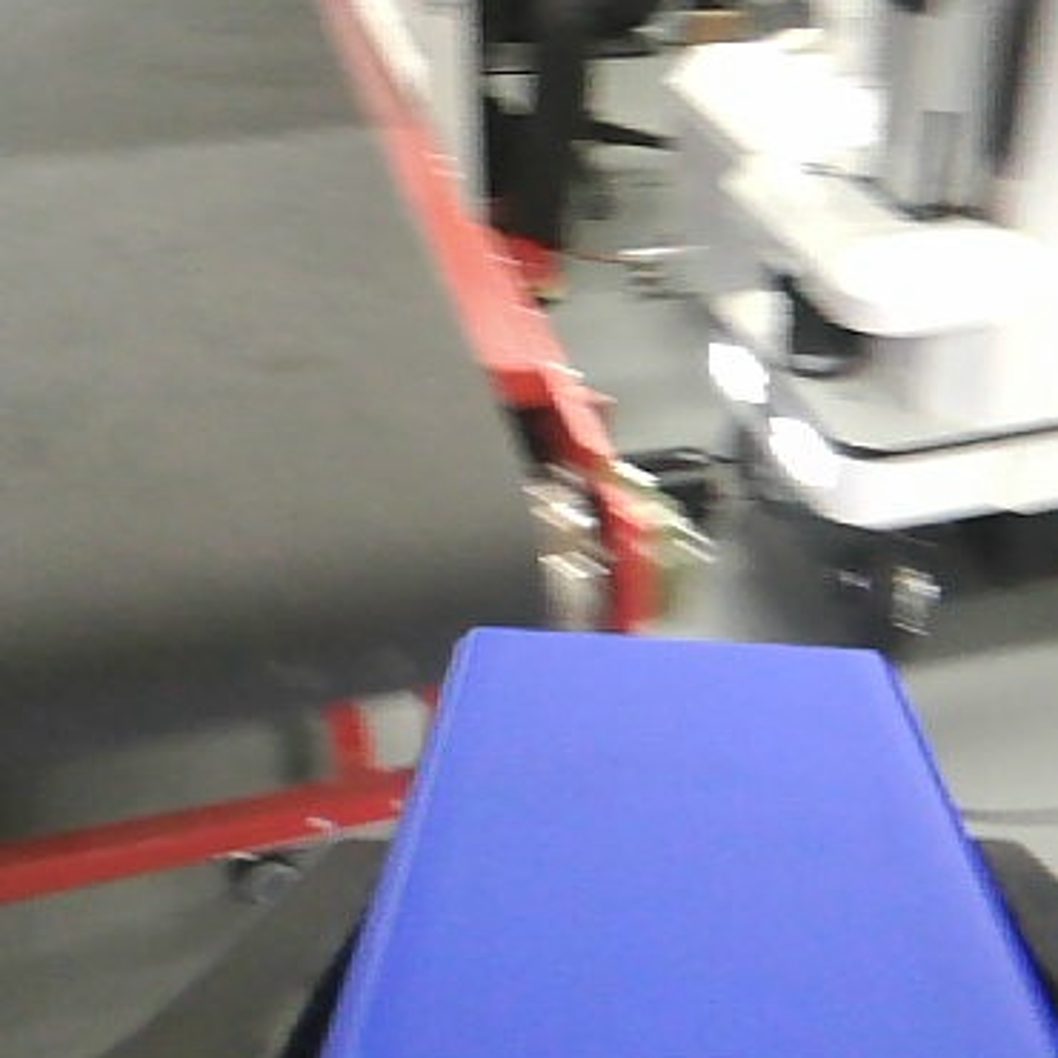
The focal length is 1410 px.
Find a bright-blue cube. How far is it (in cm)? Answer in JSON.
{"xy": [696, 1045], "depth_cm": 8.4}
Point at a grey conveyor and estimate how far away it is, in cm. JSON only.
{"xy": [144, 438], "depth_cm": 65.1}
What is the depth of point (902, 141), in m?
1.669
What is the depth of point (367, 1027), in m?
0.084
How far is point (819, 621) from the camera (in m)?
1.925
